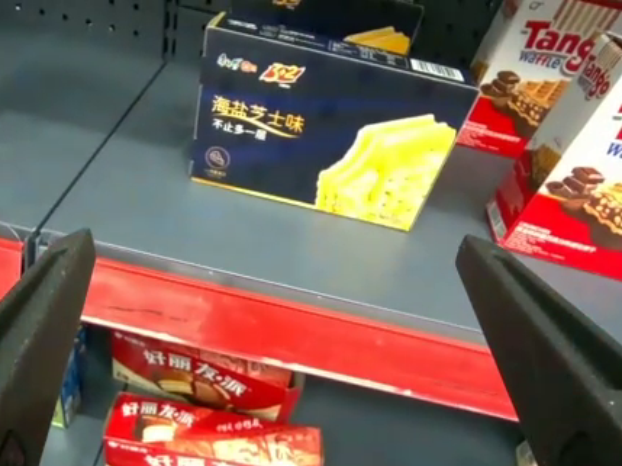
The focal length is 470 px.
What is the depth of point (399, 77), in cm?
28.5
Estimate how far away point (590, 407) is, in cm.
7.6
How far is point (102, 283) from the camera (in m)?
0.285
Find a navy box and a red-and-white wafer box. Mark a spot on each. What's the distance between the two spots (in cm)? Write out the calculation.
Navy box: at (329, 116), depth: about 30.2 cm
Red-and-white wafer box: at (603, 195), depth: about 30.6 cm
Offset in the image plane: about 18.6 cm
Depth offset = 30.6 - 30.2 = 0.4 cm
Straight-line distance = sqrt(offset in the image plane^2 + depth offset^2) = sqrt(18.6^2 + 0.4^2) = 18.6 cm
